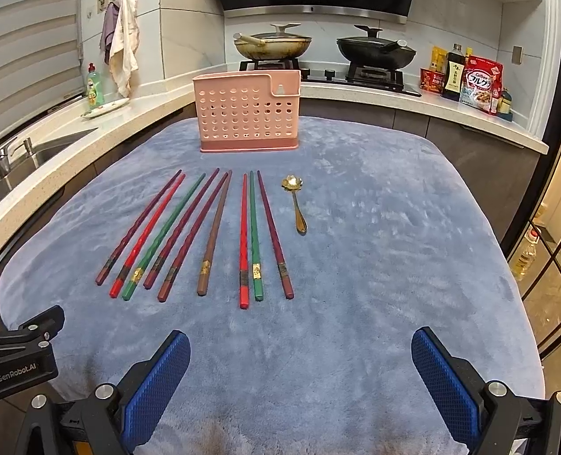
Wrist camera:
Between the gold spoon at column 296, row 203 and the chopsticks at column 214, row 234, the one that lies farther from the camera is the gold spoon.
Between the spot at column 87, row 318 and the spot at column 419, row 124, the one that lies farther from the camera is the spot at column 419, row 124.
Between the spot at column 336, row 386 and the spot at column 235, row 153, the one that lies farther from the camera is the spot at column 235, row 153.
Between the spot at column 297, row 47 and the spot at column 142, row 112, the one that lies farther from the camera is the spot at column 297, row 47.
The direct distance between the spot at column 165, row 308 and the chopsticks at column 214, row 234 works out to 102 millimeters.
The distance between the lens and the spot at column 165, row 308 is 226 millimeters.
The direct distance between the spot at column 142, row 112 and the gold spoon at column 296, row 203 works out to 575 millimeters.
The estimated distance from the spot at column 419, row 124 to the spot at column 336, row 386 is 871 millimeters.
